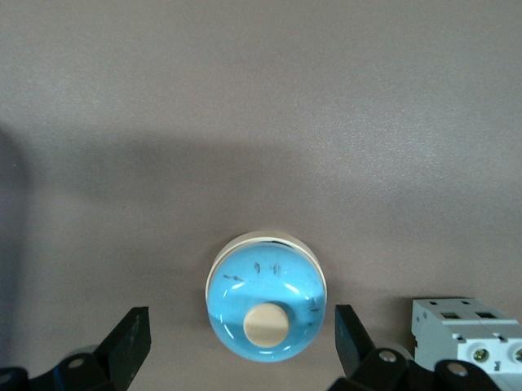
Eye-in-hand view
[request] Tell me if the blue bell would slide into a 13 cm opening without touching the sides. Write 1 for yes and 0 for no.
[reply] 1
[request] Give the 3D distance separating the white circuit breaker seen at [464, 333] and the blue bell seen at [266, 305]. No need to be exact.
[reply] 9 cm
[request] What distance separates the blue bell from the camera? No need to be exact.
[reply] 14 cm
